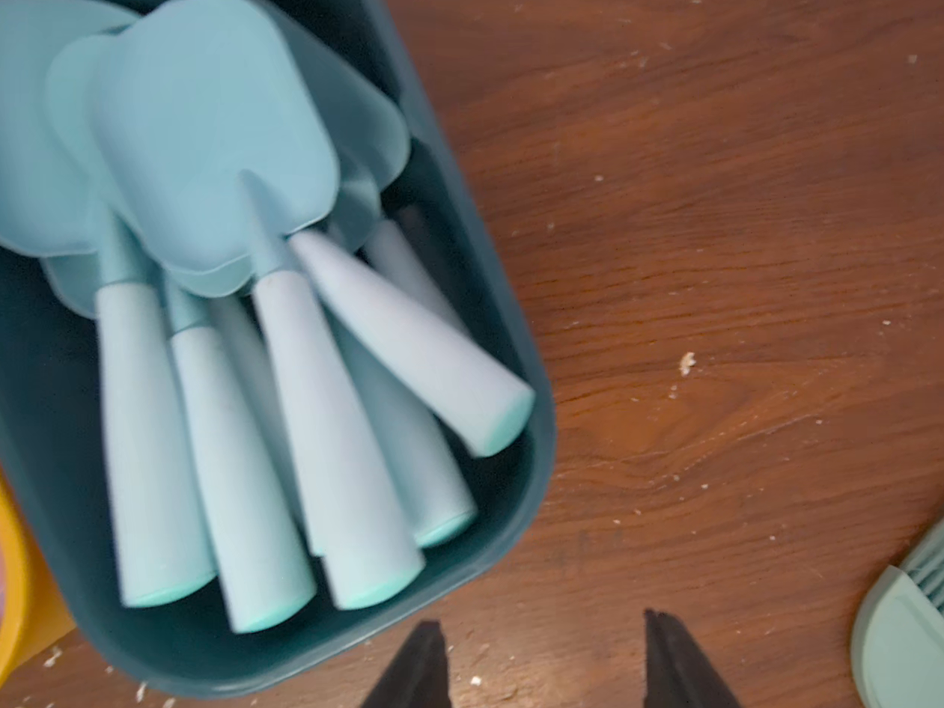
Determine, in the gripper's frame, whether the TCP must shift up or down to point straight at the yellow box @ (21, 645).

Down.

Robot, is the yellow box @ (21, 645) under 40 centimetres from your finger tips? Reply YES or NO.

YES.

